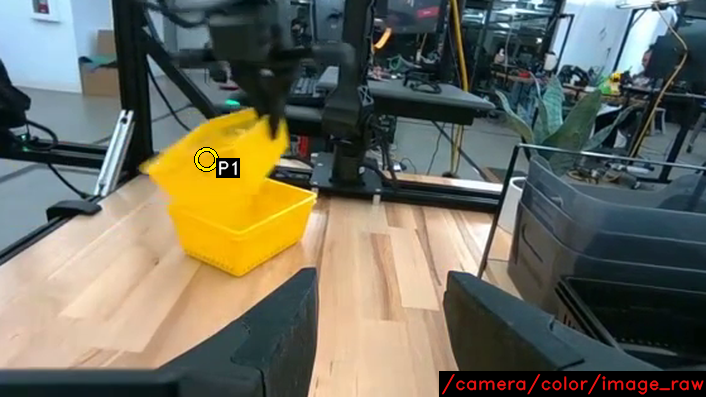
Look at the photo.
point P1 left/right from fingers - left by 15.6 cm
